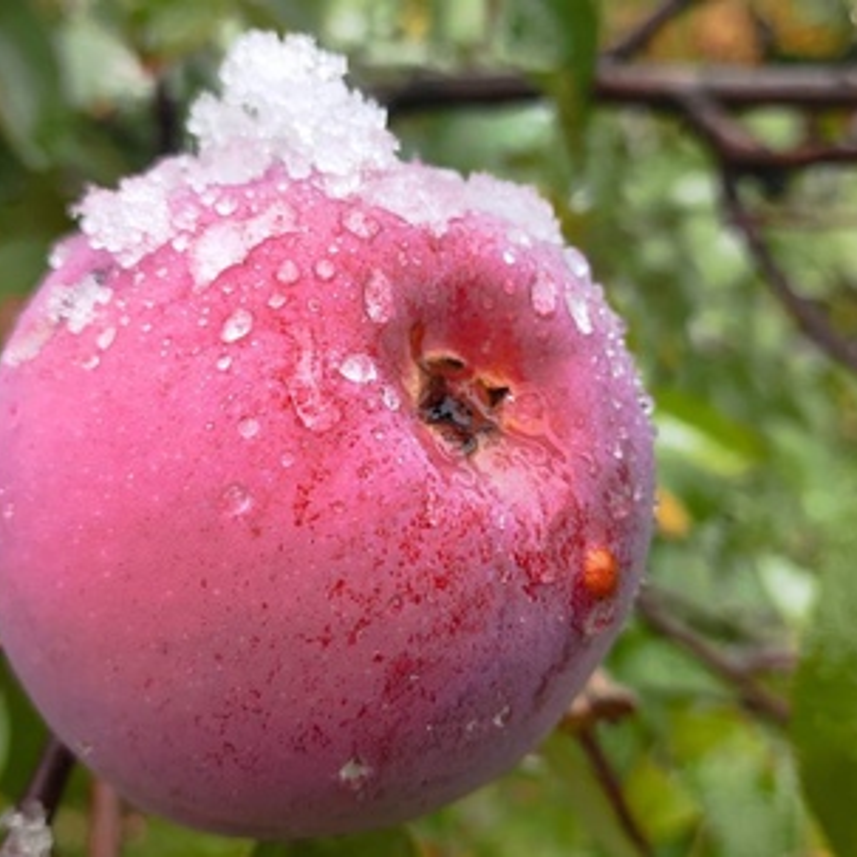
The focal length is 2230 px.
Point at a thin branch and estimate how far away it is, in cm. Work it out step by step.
Pixel: (714, 660)
Edges: (640, 598), (787, 719)
Size in the image = √((787 - 640)² + (719 - 598)²) = 190 px
Actual size ≈ 3.0 cm
Depth = focal length · actual size / size in the image = 2230 · 3.0 / 190 = 35.2 cm
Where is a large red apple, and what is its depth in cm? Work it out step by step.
Pixel: (309, 470)
Edges: (287, 832), (337, 57)
Size in the image = √((337 - 287)² + (832 - 57)²) = 777 px
Actual size ≈ 7.8 cm
Depth = focal length · actual size / size in the image = 2230 · 7.8 / 777 = 22.4 cm
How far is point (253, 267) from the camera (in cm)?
22.6
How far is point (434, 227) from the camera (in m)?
0.233
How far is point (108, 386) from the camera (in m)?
0.224
